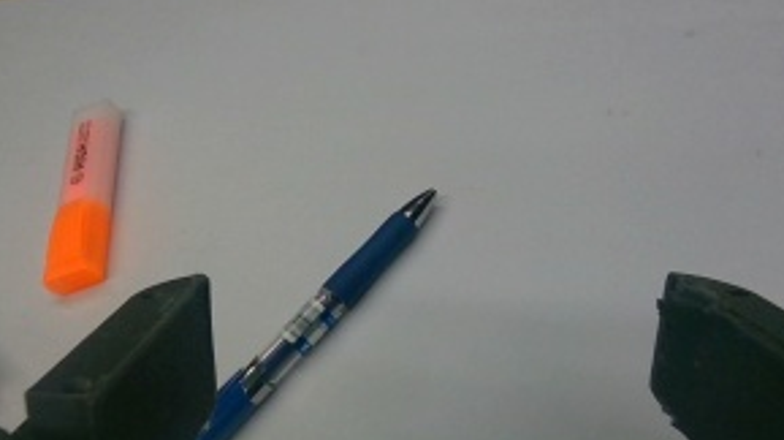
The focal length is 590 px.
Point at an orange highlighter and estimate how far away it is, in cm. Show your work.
Location: (82, 224)
Endpoints: (60, 195), (111, 200)
Size in pixels = √((111 − 60)² + (200 − 195)²) = 51 px
Actual size ≈ 2.4 cm
Depth = focal length × actual size / size in pixels = 590 × 2.4 / 51 = 27.8 cm
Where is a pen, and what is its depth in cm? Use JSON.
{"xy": [242, 395], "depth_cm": 18.5}
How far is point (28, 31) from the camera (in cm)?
42.3
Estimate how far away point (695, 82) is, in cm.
21.4
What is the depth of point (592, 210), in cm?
19.6
